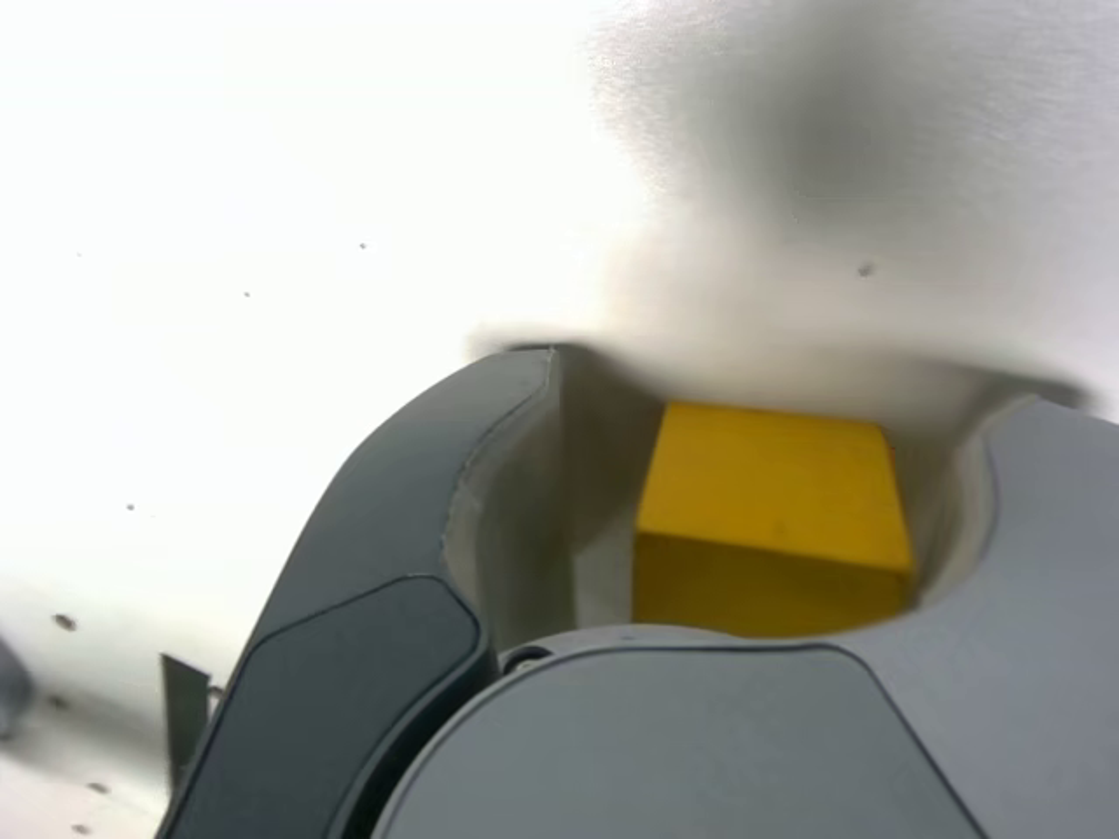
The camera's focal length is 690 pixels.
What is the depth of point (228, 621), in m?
0.221
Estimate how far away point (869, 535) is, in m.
0.103
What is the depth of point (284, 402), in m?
0.164
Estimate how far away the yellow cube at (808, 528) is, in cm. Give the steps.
True size ≈ 4.0 cm
Edge pixels: (640, 512), (906, 538)
Size in the image = √((906 − 640)² + (538 − 512)²) = 267 px
Depth = focal length × true size / size in the image = 690 × 4.0 / 267 = 10.3 cm
